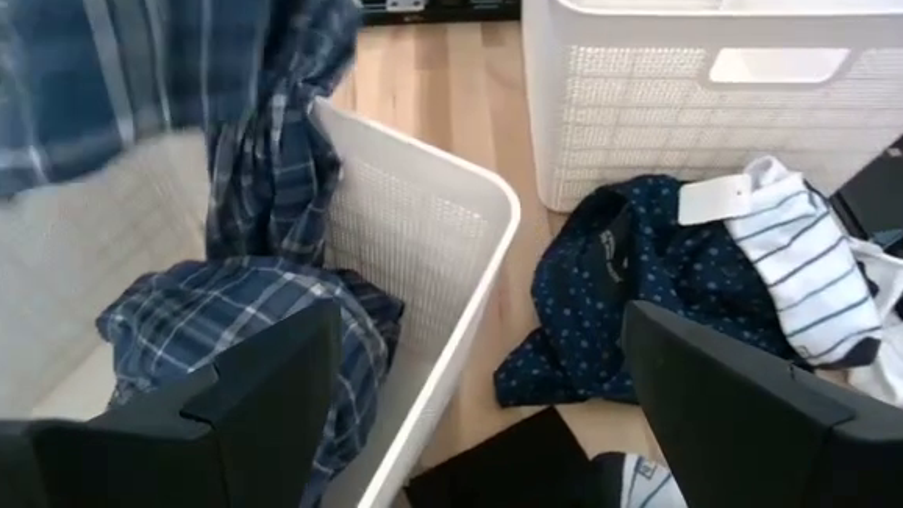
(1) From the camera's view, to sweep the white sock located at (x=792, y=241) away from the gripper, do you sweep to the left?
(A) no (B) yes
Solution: A
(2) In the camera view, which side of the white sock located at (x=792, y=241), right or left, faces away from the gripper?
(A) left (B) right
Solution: B
